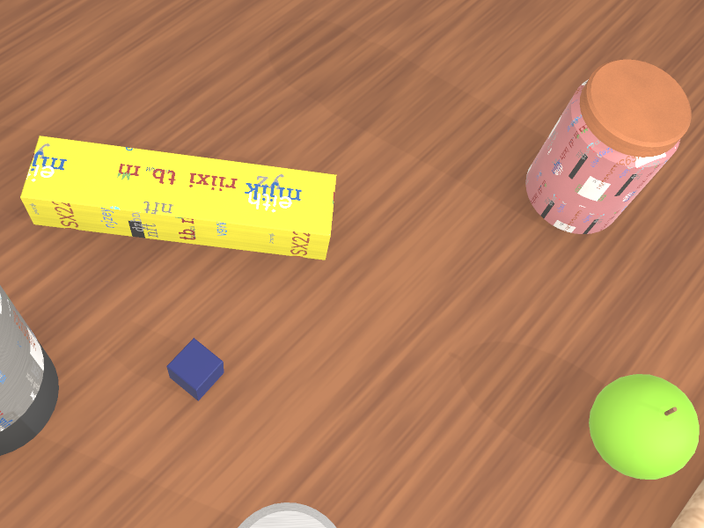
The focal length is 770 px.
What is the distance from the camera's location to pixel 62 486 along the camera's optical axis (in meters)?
0.445

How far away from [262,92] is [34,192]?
0.187 meters

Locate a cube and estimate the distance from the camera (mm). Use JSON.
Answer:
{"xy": [195, 369], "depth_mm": 461}

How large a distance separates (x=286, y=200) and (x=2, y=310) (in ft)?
0.654

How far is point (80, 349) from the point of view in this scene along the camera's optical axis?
482mm

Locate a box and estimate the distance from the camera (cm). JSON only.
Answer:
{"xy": [179, 198], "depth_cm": 49.5}

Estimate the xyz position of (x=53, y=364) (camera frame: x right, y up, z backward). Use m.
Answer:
(-0.183, -0.062, -0.470)

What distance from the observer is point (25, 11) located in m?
0.591

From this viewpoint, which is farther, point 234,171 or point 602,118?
point 234,171

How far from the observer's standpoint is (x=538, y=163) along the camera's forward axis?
549 mm

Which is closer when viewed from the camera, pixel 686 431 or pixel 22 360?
pixel 22 360

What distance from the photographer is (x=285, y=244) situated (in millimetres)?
513

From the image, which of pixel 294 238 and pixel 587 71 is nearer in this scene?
pixel 294 238

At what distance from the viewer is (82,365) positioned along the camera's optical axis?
0.477 metres

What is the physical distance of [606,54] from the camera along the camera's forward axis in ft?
2.127

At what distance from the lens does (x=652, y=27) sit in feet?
2.195

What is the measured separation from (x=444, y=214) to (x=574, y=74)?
18.3cm

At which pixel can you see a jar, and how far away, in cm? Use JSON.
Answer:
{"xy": [607, 145], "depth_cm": 47.5}

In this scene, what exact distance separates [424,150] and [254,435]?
0.248 m

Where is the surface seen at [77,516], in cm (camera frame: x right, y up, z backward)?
(-15.6, -14.4, -44.0)
